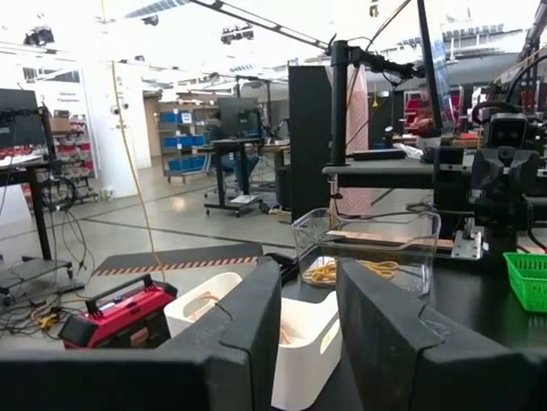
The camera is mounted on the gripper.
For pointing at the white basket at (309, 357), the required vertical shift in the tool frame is down.
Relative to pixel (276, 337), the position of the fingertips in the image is higher.
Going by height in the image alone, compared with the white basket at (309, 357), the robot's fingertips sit higher.
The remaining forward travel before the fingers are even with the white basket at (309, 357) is 19.4 centimeters.
